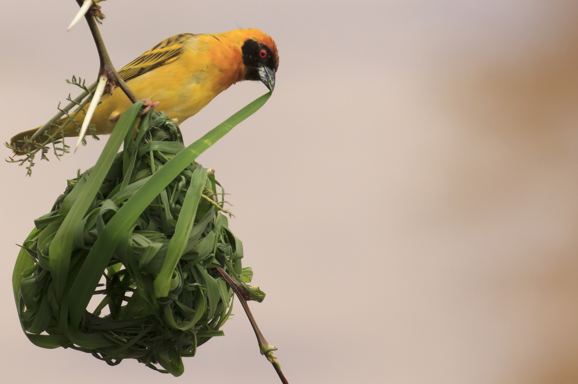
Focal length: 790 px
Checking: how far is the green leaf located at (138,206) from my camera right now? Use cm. Close to 34.2 cm.
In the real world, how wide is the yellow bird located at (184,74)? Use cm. Looks like 4.2 cm.
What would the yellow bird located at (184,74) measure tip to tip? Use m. Somewhere around 0.151 m.
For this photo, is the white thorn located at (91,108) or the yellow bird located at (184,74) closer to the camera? The white thorn is nearer the lens.
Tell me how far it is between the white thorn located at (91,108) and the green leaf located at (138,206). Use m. Approximately 0.047 m.
